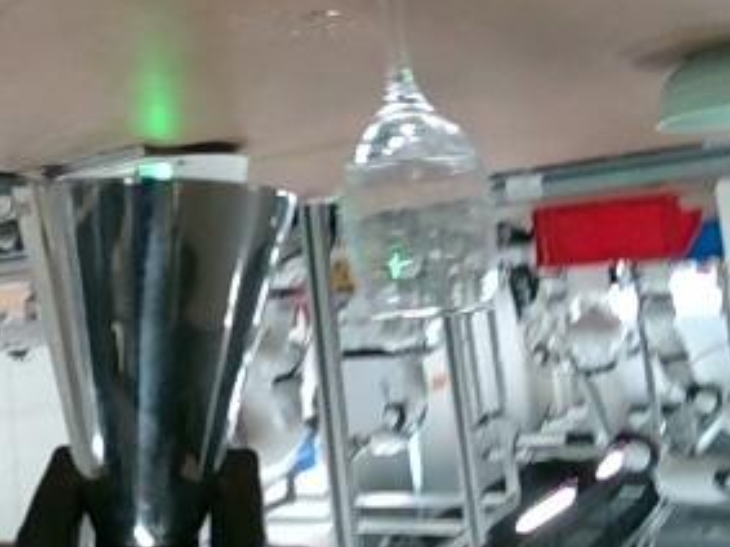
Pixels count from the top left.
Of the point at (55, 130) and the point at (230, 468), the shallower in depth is the point at (230, 468).
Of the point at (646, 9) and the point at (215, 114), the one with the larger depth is the point at (215, 114).
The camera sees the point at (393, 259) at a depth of 0.51 meters.
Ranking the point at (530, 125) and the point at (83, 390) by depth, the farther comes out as the point at (530, 125).
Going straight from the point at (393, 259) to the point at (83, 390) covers 0.38 meters.
